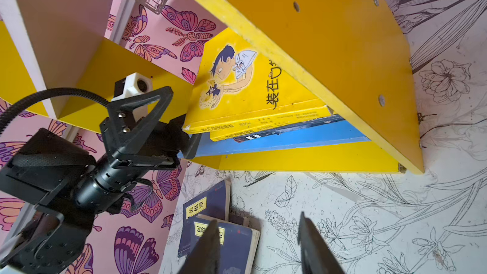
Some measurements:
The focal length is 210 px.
Q: Looking at the gripper, is the top book located at x=246, y=96 off to its left or its right? Reply in plain English.
A: The top book located at x=246, y=96? left.
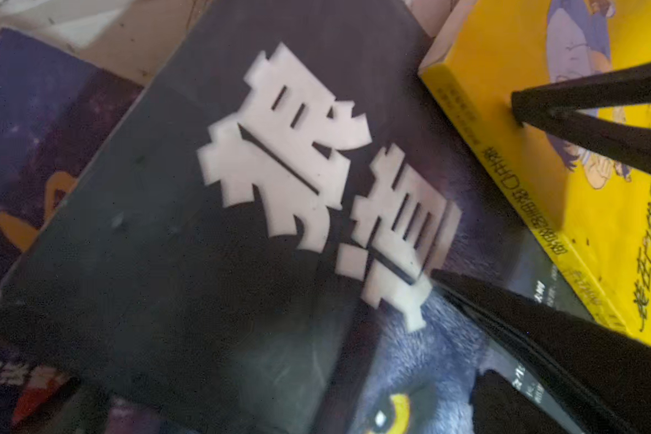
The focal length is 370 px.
Q: Looking at the gripper, is the yellow book located at x=571, y=9 off to its left or its right? Reply in plain English.
A: The yellow book located at x=571, y=9? right.
